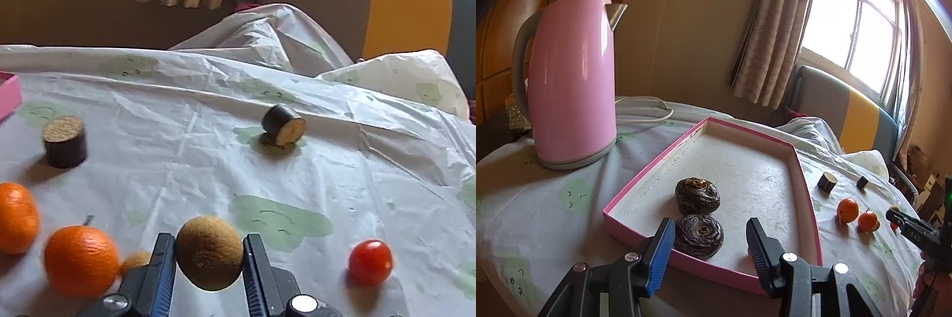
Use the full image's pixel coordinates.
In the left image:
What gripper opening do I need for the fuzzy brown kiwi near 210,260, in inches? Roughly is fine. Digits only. 1
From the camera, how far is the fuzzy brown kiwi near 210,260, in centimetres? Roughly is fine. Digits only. 11
